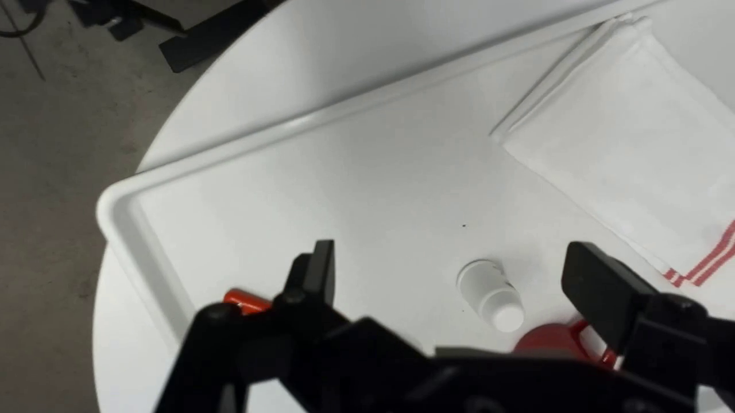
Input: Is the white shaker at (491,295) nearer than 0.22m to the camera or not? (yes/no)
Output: No
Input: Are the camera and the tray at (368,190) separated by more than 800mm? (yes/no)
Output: No
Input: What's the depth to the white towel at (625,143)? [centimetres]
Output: The depth is 38.7cm.
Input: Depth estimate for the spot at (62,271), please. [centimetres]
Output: That's 129.5cm.
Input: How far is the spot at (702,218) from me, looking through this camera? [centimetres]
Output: Maybe 41.0cm.
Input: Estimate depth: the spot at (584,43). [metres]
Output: Looks like 0.362m.
